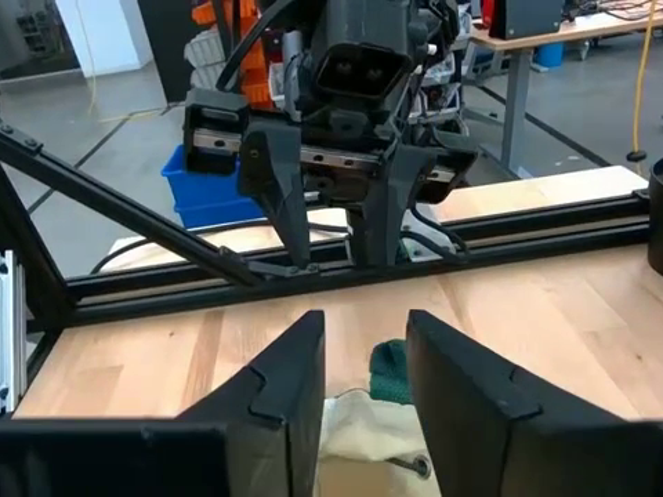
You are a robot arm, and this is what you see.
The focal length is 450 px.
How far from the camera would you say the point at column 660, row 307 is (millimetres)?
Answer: I'd estimate 414 millimetres.
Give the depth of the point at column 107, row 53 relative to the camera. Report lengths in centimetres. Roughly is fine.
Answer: Close to 481 centimetres.
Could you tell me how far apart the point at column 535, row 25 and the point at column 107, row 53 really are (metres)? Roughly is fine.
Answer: I'd say 4.59 metres.
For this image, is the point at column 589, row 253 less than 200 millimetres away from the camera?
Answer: no
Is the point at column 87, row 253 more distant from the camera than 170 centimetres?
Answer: yes
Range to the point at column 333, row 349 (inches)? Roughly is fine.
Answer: 16 inches from the camera.
